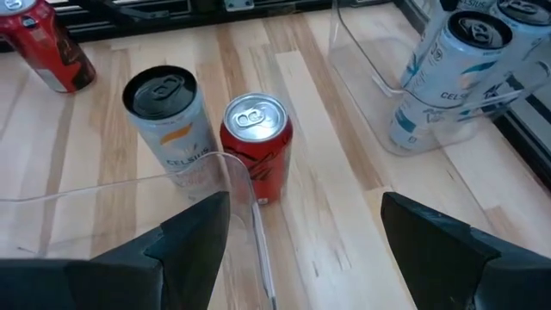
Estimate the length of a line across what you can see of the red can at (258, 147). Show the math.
Real size ≈ 5.9 cm
Endpoints: (221, 142), (288, 152)
Size in pixels = sqrt((288 - 221)^2 + (152 - 142)^2) = 68 px
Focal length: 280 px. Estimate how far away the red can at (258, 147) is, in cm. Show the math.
Depth = focal length * real size / size in pixels = 280 * 5.9 / 68 = 24.3 cm
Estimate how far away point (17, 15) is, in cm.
31.9
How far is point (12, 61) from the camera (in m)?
0.46
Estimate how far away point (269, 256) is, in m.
0.30
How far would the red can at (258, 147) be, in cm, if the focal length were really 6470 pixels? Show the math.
Depth = focal length * real size / size in pixels = 6470 * 5.9 / 68 = 561.4 cm
